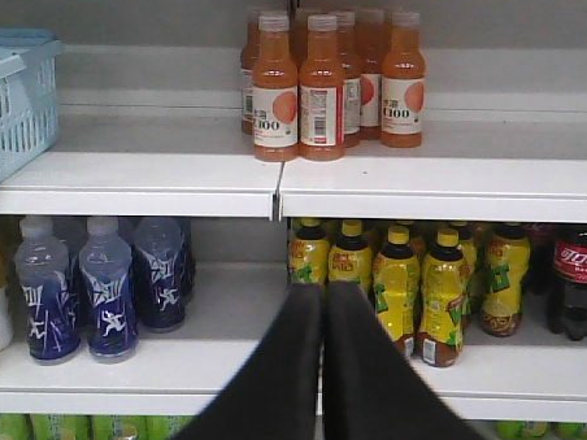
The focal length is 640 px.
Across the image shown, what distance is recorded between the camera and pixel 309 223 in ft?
3.129

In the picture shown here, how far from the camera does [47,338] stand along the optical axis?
3.142 feet

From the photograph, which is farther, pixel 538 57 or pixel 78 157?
pixel 538 57

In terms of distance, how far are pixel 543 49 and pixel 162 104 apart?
64.7cm

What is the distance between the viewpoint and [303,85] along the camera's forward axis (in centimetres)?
86.0

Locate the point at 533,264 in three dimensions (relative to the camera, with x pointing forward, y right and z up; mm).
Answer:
(1056, 395, -73)

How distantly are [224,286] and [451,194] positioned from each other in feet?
1.703

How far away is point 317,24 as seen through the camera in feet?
2.737

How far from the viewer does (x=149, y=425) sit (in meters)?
1.133

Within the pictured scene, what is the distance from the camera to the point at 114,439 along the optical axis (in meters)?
1.149

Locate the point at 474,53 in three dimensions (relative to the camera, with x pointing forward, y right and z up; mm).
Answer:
(1045, 302, 277)

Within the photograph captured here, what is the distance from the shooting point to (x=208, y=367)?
965 mm

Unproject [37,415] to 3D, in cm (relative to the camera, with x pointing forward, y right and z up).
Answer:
(111.5, -42.0, -32.1)

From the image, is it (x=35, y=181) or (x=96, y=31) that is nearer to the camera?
(x=35, y=181)

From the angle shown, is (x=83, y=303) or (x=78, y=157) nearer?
(x=78, y=157)

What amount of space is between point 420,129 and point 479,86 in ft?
0.638

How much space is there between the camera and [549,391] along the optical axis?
901 mm

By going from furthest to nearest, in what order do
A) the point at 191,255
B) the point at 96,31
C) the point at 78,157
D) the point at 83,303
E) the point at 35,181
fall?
the point at 191,255 > the point at 96,31 > the point at 83,303 > the point at 78,157 > the point at 35,181

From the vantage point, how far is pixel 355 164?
0.879 metres

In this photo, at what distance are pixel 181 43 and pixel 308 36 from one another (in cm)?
30.1

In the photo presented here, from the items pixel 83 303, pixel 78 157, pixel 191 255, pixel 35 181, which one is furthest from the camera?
pixel 191 255

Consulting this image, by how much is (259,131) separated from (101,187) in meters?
0.218

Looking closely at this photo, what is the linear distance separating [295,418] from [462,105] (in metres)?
1.066
